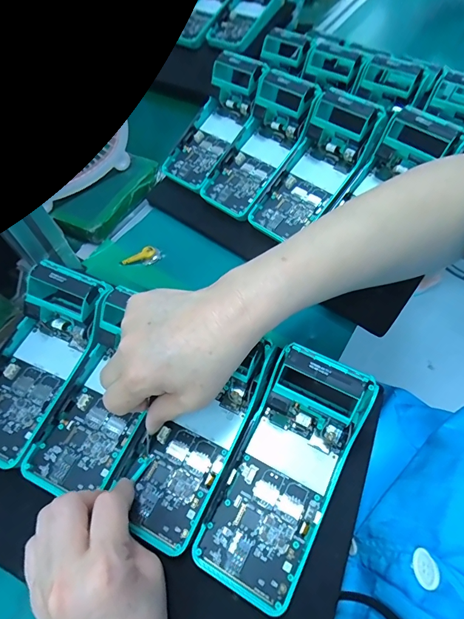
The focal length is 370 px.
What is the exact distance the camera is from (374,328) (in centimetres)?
37.4

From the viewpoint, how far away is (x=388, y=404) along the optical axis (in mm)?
491

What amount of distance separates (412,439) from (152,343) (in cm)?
35.2

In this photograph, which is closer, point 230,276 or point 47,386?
point 230,276

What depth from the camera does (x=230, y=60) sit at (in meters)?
0.464

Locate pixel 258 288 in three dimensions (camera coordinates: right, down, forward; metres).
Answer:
(0.018, -0.015, 0.256)

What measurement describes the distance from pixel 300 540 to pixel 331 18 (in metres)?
1.194

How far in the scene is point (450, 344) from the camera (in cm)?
105.0

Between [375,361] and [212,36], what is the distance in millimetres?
1028

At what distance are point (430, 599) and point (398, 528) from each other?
0.055m

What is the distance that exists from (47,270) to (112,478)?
0.192 meters

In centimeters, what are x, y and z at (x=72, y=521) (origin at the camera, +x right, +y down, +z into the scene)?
(-9.6, 12.8, 22.1)

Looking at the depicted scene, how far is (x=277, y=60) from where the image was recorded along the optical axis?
52.3 centimetres

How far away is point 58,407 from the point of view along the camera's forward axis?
12.69 inches

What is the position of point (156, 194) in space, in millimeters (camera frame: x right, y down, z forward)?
(-102, -156, 500)

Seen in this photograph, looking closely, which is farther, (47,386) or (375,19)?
(375,19)

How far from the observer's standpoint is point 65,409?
324 mm

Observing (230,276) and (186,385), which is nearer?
(186,385)

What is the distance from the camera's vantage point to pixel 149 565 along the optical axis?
9.30 inches

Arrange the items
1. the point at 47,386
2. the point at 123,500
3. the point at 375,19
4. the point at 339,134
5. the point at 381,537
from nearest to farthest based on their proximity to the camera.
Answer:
1. the point at 123,500
2. the point at 381,537
3. the point at 47,386
4. the point at 339,134
5. the point at 375,19

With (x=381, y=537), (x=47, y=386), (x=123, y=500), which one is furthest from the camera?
(x=47, y=386)

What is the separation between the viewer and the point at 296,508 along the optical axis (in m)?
0.276

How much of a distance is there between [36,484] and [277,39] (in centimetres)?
61.0
